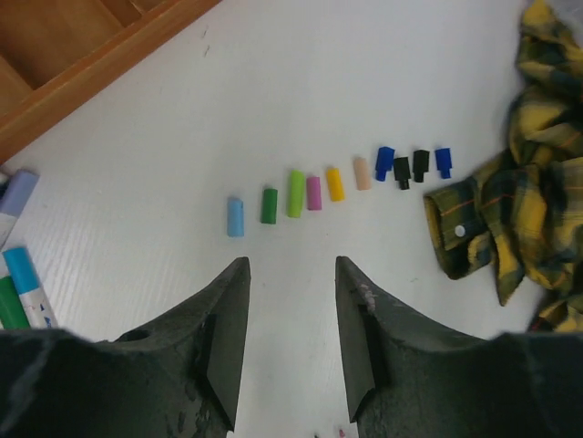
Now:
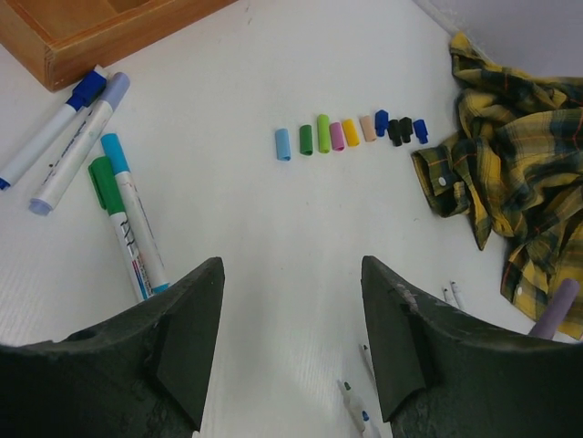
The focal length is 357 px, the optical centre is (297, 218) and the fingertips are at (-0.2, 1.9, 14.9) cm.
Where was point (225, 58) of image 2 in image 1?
[166, 113]
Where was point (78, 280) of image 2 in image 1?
out of view
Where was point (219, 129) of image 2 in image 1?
[153, 211]
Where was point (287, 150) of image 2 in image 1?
[240, 226]
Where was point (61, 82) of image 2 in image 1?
out of view
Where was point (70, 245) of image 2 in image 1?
out of view
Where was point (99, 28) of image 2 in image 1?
out of view
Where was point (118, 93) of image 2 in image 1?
[21, 195]
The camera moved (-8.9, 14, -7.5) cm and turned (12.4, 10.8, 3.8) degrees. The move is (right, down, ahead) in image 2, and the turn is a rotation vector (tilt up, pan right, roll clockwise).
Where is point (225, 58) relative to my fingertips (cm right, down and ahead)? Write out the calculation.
Same point in image 1: (166, 113)
Lens distortion: small
Without the rotation = (166, 113) rotated by (-12.4, -10.8, -3.8) degrees = (85, 199)
Disparity in y = 199 - 58 = 141 px
Pixels from centre = 199 - 218 = -19 px
Depth = (focal length * move down - pixels from centre * move ahead) / disparity = (357 * 14 - (-19) * (-7.5)) / 141 = (4998 - 142.5) / 141 = 4855.5 / 141 = 34.4 cm
Right of the camera = (x - centre x) * depth / focal length = (225 - 297) * 34.4 / 357 = -6.9 cm
Down from the camera = (y - centre y) * depth / focal length = (58 - 218) * 34.4 / 357 = -15.4 cm
From the fingertips = (right, down, depth) - fingertips = (-6.9, -15.4, 34.4) - (-0.2, 1.9, 14.9) = (-6.7, -17.3, 19.5) cm
If I closed now, would that point be between the fingertips? no
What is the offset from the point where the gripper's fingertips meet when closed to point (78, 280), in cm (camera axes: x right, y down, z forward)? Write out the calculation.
Same point in image 1: out of view, so can't triangulate
Depth: about 22.9 cm
Right of the camera: about -14.2 cm
Down from the camera: about 4.0 cm
From the fingertips = (right, down, depth) - fingertips = (-14.2, 4.0, 22.9) - (-0.2, 1.9, 14.9) = (-14.0, 2.1, 8.0) cm
If I closed now, would that point be between the fingertips? no
